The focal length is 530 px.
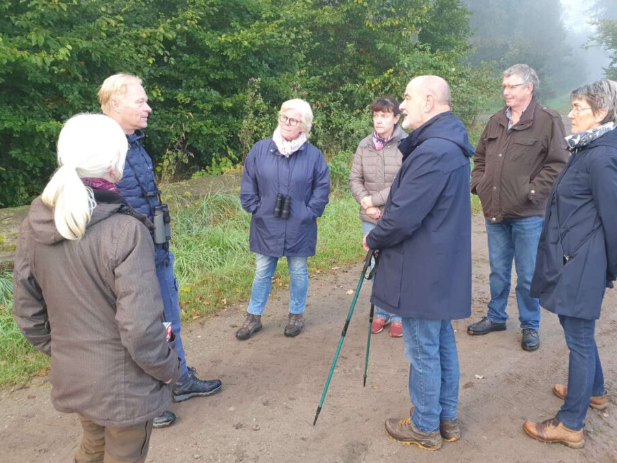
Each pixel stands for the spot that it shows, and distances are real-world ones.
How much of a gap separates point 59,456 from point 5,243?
2.90 meters

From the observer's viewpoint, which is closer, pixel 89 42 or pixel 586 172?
pixel 586 172

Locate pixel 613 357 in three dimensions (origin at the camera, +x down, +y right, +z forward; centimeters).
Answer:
(102, 246, 417)

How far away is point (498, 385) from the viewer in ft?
12.6

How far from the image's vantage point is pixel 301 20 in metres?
12.2

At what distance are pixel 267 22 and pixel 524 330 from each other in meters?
8.83

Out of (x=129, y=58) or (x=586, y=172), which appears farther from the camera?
(x=129, y=58)

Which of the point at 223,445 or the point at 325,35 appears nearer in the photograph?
the point at 223,445

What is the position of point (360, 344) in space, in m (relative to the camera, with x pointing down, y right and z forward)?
(0.97, 0.45, 4.52)

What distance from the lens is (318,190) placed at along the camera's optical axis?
4496mm

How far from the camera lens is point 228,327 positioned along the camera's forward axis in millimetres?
4886

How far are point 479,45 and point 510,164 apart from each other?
4286 centimetres

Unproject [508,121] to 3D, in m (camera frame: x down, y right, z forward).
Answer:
(-0.91, 1.66, 4.33)

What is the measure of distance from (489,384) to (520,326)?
95 centimetres

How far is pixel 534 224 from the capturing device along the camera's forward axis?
4.25 m

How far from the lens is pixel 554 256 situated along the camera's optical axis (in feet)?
10.3

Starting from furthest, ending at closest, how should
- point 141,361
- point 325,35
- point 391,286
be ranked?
point 325,35
point 391,286
point 141,361

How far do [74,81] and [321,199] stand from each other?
5481 mm

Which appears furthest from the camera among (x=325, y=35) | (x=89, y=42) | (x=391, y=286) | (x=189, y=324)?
(x=325, y=35)

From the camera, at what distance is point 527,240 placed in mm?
4288

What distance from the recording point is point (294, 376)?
159 inches

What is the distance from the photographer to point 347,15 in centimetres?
1261

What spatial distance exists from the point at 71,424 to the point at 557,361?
357cm
